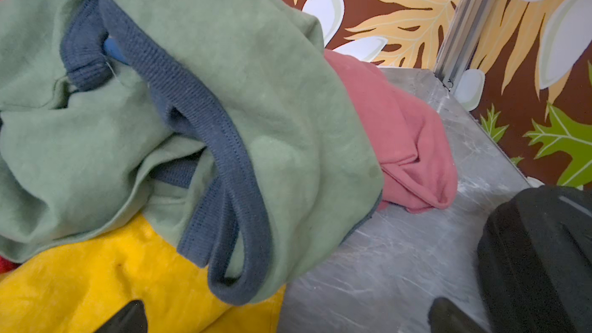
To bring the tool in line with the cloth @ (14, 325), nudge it left.
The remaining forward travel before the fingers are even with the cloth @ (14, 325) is 1.5cm.
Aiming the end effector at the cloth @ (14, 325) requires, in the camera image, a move down.
